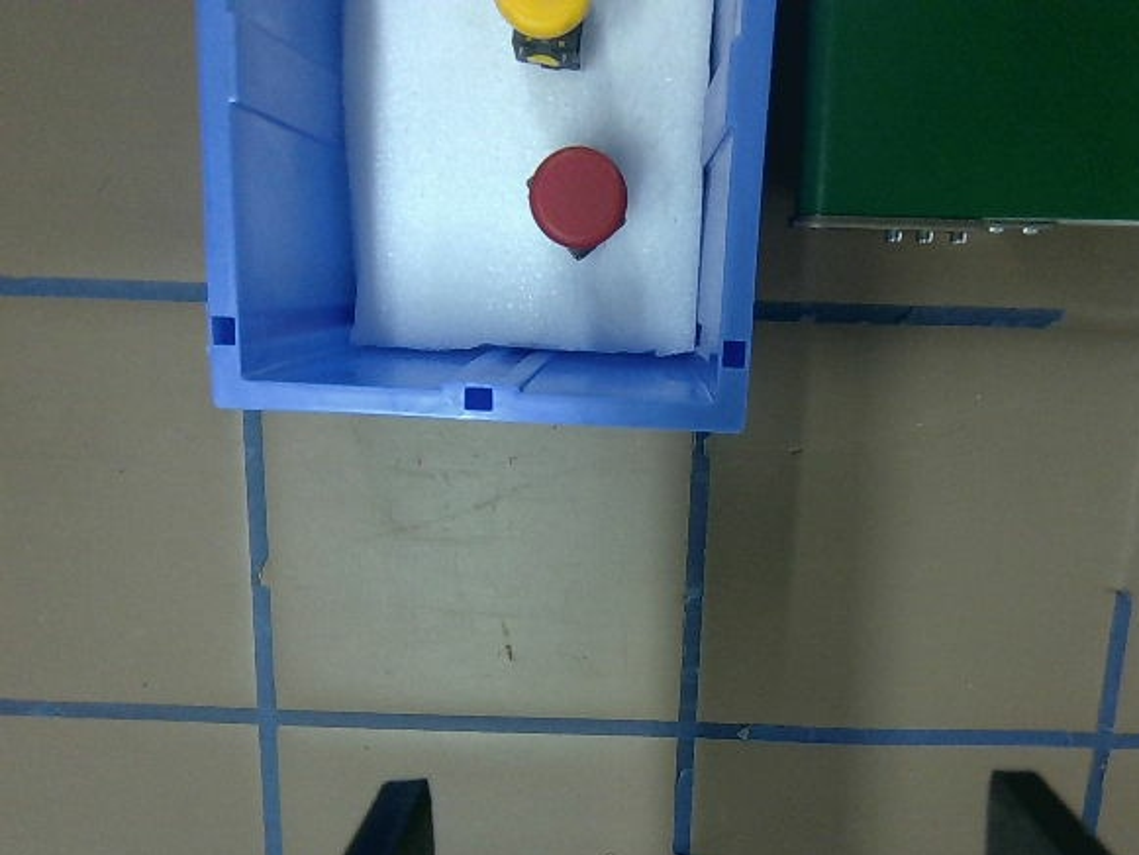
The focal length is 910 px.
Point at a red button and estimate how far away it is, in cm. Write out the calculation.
Position in the image: (577, 197)
Endpoints: (543, 162), (614, 232)
Span in pixels = √((614 − 543)² + (232 − 162)²) = 100 px
True span ≈ 3.8 cm
Distance = focal length × true span / span in pixels = 910 × 3.8 / 100 = 34.6 cm
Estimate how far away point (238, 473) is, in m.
0.490
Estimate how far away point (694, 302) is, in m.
0.439
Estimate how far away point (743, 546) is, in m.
0.499
